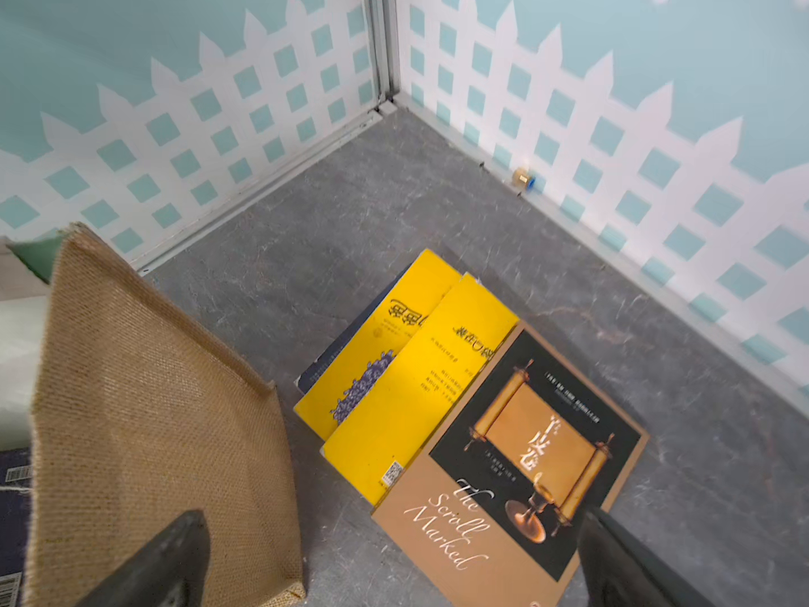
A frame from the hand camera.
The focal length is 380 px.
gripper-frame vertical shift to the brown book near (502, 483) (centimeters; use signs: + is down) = 16.4
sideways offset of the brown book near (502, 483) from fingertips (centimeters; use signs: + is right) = 8.7
